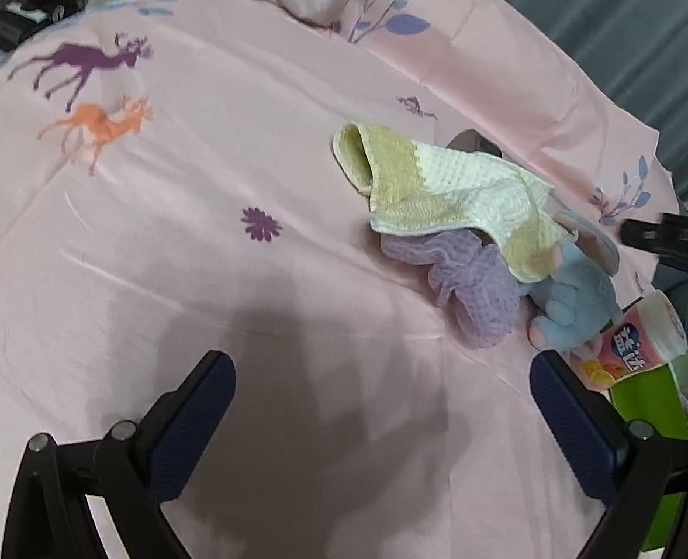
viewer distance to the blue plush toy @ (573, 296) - 227 millimetres
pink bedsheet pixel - (211, 220)
